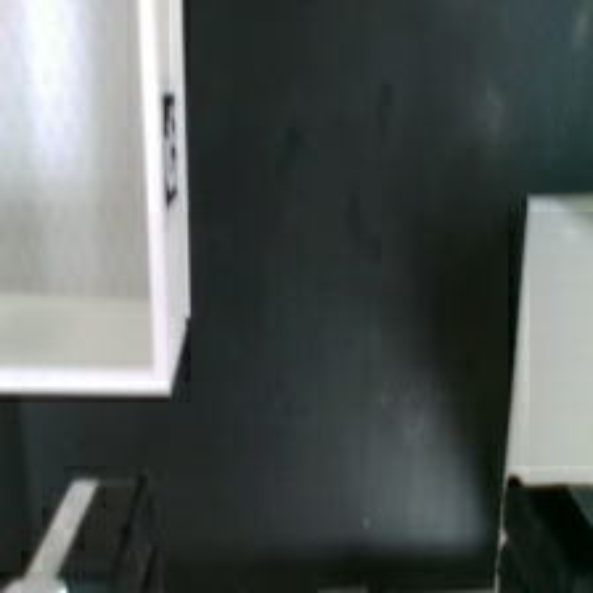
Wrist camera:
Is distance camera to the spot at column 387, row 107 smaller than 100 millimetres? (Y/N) N
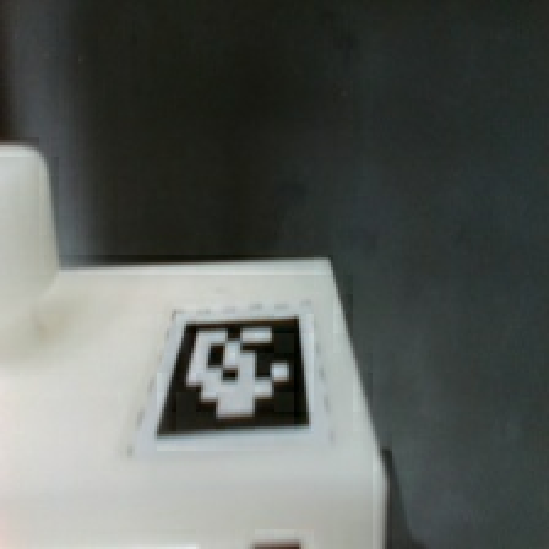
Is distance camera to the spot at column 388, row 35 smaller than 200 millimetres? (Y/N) Y
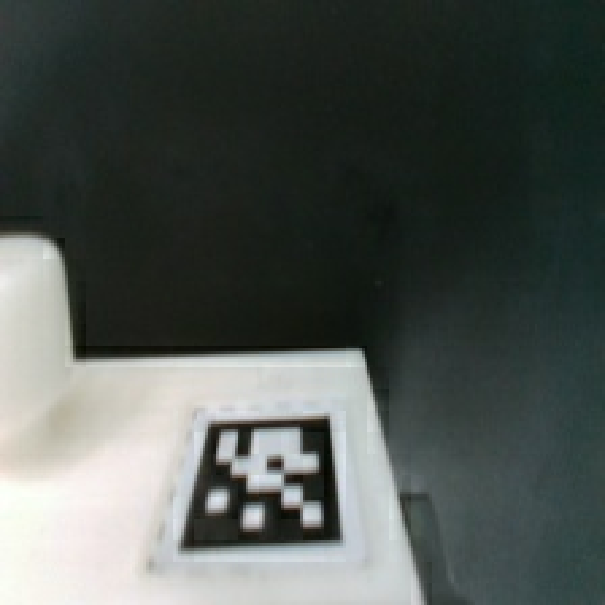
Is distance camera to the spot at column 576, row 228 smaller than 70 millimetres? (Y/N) N
